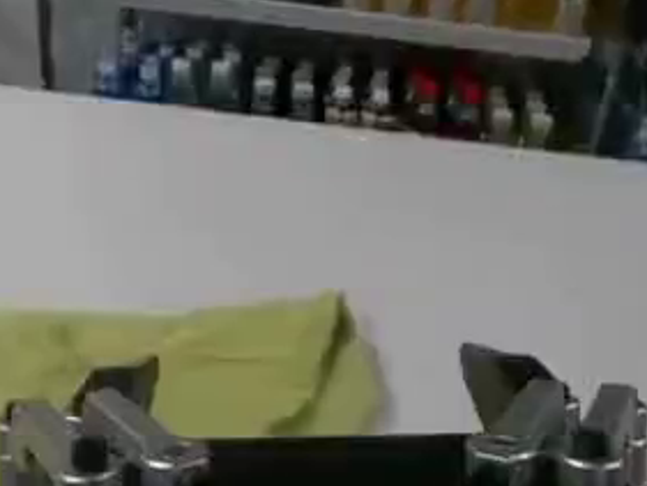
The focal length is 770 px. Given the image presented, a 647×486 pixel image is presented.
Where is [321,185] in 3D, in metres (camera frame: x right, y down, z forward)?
(-0.002, -0.041, 0.539)

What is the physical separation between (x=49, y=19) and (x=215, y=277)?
98.9cm

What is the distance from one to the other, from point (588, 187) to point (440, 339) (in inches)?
9.90

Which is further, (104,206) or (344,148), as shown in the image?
(344,148)

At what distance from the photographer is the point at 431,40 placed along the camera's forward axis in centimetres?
129.1

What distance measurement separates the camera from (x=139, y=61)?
1.45 m

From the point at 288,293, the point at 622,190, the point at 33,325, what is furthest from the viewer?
the point at 622,190

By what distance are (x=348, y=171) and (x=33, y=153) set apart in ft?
0.75

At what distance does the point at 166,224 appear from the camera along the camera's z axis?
46.6 cm

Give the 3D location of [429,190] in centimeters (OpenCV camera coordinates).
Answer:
(7.5, -3.8, 55.0)

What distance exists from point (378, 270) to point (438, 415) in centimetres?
12.0

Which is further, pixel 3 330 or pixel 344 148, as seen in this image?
pixel 344 148

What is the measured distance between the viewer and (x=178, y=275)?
42.1cm

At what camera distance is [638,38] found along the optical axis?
3.960 ft

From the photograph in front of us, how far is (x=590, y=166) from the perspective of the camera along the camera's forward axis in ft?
2.04

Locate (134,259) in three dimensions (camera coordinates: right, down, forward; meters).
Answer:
(-0.108, 0.009, 0.430)

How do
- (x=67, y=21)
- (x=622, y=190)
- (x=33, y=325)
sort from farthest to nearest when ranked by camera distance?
(x=67, y=21) > (x=622, y=190) > (x=33, y=325)

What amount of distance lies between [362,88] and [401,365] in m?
1.13

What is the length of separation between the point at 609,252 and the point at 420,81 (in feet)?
3.10

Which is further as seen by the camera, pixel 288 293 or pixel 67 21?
pixel 67 21

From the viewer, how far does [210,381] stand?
34.6 centimetres

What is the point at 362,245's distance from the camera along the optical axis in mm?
472

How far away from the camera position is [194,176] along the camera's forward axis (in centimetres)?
52.9
